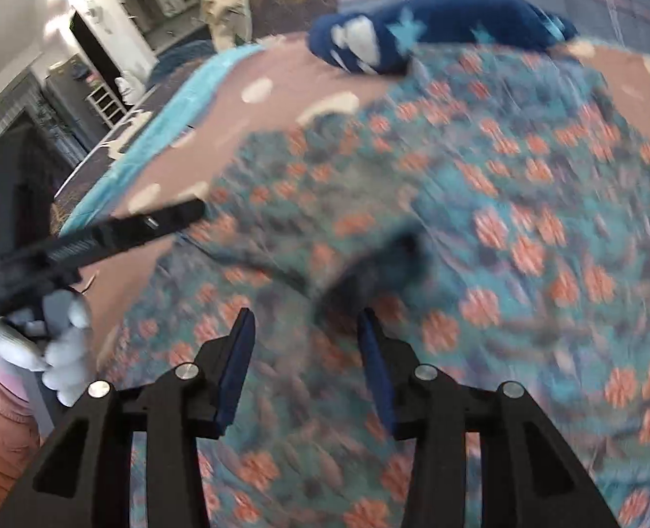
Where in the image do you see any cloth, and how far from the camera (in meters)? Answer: (501,231), 0.143m
